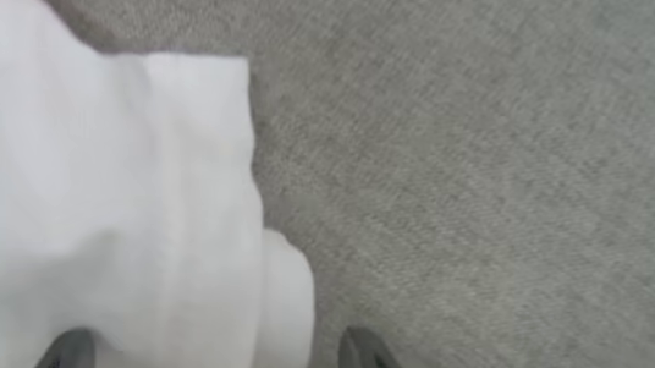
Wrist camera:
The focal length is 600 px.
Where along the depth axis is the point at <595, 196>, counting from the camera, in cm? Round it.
15 cm
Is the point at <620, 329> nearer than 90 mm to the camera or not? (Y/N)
N
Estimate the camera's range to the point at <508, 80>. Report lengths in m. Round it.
0.15 m
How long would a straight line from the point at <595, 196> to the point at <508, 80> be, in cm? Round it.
3 cm
